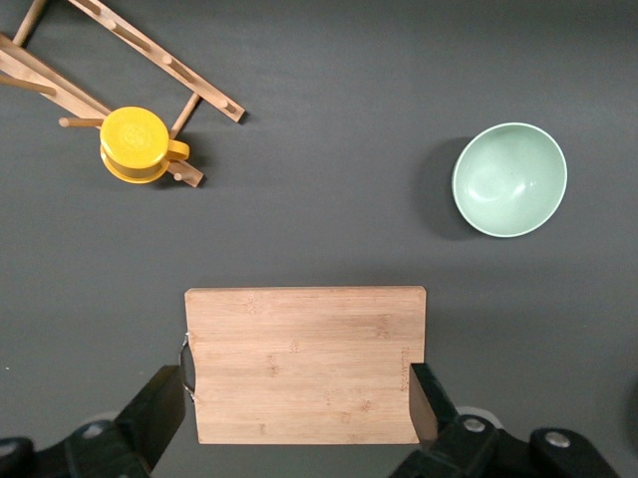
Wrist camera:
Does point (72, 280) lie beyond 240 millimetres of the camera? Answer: Yes
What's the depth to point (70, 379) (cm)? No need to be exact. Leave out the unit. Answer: 57
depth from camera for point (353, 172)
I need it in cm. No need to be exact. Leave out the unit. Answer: 51
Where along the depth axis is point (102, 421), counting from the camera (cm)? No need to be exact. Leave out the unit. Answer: 11
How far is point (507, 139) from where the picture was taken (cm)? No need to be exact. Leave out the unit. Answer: 47
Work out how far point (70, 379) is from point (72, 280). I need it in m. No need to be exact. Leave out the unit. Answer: 0.15
